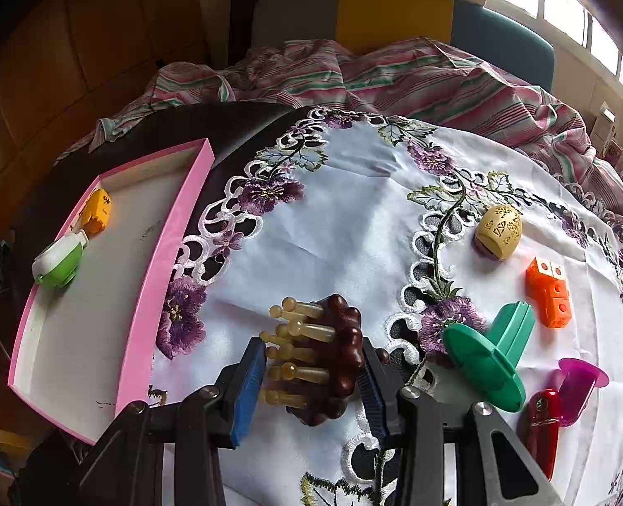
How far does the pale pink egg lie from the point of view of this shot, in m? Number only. not in frame
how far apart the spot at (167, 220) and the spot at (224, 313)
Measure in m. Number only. 0.082
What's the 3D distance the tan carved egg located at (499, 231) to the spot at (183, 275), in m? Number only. 0.261
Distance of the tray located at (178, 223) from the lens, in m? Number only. 0.186
